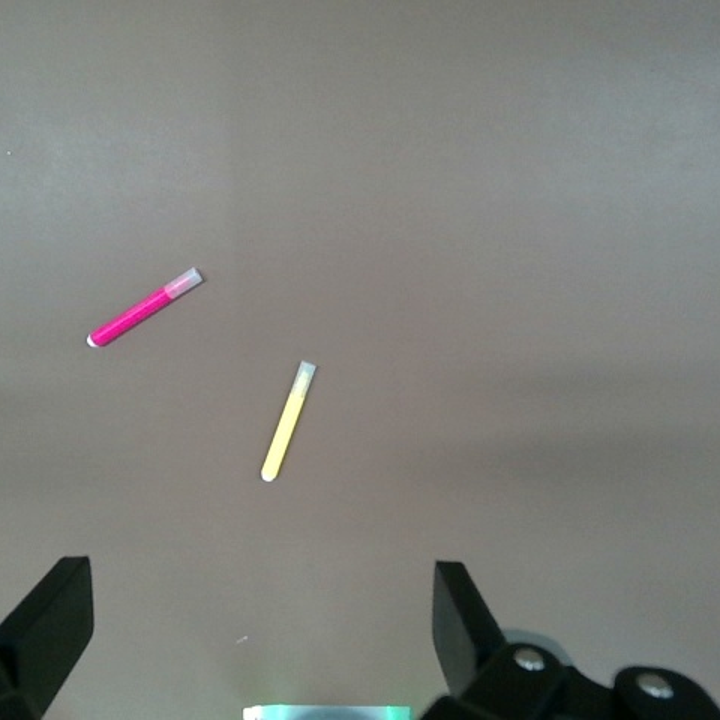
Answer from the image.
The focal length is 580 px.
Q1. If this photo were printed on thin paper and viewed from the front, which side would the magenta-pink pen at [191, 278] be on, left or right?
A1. left

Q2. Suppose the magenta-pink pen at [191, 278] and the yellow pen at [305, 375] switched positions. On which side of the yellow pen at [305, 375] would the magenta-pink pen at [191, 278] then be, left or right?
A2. right

